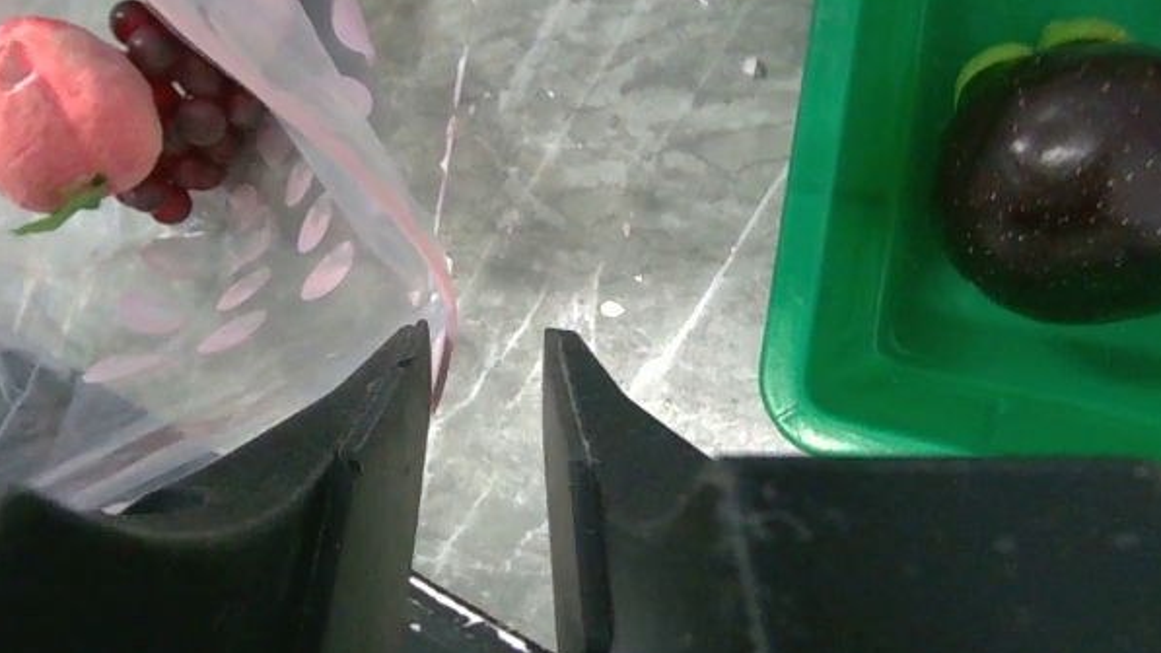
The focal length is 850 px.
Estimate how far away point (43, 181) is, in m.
0.317
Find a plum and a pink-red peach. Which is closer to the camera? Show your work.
Plum: pixel (1109, 175), depth ≈ 16.8 cm
Pink-red peach: pixel (55, 111), depth ≈ 31.2 cm
Compare the depths: 16.8 < 31.2
Closer to the camera: plum
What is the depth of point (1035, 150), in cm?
17.6
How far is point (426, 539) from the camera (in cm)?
35.1
